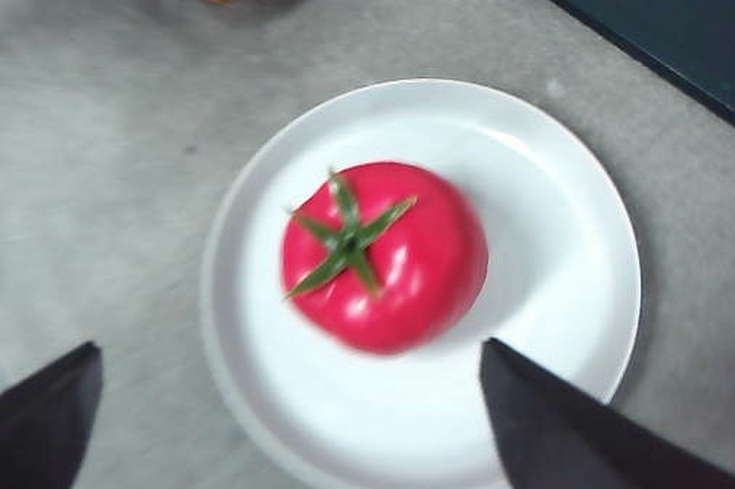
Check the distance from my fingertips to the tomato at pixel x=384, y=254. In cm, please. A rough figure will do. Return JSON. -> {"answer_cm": 13}
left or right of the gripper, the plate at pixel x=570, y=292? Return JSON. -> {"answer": "right"}
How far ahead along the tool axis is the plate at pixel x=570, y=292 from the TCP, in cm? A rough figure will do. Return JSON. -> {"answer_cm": 14}
